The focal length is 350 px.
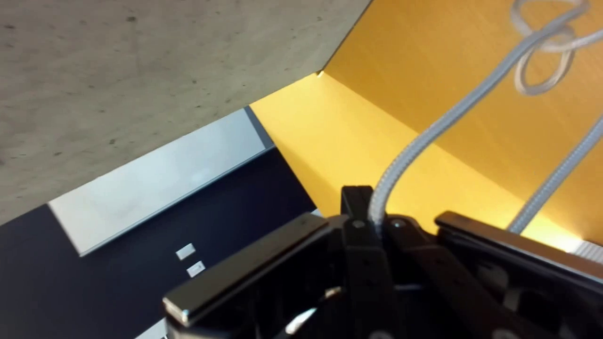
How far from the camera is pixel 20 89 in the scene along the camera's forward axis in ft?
1.114

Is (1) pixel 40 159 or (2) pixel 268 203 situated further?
(2) pixel 268 203

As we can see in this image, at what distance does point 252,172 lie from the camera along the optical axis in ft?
9.836

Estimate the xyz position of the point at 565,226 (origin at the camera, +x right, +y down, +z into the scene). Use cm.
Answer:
(42.6, 9.0, 55.8)

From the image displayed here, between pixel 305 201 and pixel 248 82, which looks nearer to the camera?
pixel 248 82

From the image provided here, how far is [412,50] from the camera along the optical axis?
0.630 m

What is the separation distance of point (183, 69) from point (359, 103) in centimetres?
45.4

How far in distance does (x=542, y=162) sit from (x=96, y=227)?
9.182 feet

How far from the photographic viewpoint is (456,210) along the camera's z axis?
73.1cm

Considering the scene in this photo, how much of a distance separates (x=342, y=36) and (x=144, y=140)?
0.446 meters

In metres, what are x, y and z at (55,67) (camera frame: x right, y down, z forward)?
(-0.239, -0.101, 0.338)

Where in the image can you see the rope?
(428, 135)

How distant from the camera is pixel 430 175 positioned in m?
0.742

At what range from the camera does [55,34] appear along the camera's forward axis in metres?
0.301

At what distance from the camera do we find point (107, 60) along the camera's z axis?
0.371m

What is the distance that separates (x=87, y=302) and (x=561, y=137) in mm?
2832

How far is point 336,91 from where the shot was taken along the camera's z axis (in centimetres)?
86.4

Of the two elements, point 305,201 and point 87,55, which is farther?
point 305,201
